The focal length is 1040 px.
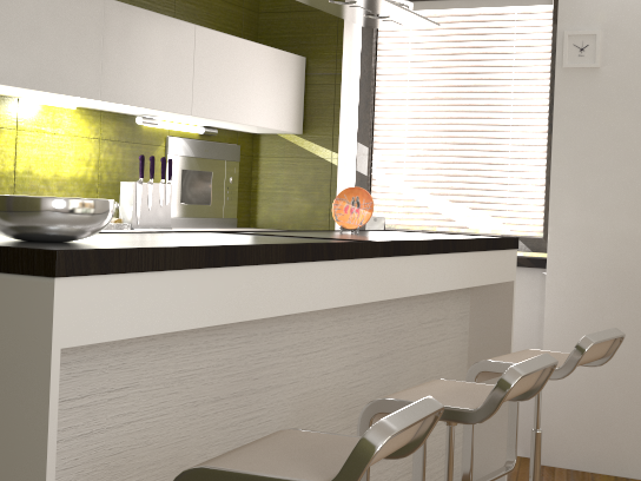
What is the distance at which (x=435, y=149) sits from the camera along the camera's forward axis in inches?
226

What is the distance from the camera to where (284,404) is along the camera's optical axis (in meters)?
3.31

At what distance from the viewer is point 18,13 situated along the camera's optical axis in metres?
3.96

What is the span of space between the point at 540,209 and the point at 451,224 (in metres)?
0.51

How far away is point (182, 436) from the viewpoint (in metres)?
2.84

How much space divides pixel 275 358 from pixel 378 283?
16.7 inches

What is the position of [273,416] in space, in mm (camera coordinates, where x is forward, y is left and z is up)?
(3259, 142, -543)

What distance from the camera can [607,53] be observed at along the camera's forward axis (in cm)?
496

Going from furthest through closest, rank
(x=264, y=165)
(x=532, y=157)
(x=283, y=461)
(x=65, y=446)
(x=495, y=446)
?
(x=264, y=165)
(x=532, y=157)
(x=495, y=446)
(x=65, y=446)
(x=283, y=461)

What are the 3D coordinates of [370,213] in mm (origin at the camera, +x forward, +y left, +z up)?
(4264, -205, 109)

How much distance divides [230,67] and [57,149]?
3.30 ft

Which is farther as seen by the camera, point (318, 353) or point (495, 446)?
point (495, 446)

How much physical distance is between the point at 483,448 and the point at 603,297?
95cm

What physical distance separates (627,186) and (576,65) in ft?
2.11

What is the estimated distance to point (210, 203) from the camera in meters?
5.70

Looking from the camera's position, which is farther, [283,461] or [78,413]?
[78,413]

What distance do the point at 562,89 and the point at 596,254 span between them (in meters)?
0.83

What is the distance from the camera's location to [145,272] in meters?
2.33

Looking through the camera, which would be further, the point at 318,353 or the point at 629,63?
the point at 629,63

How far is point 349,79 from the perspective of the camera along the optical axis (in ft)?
19.2

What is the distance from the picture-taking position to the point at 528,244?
5.44 m

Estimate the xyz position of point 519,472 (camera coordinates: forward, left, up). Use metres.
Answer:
(5.00, -0.95, -1.11)

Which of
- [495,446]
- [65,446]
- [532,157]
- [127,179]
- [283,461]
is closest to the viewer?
[283,461]
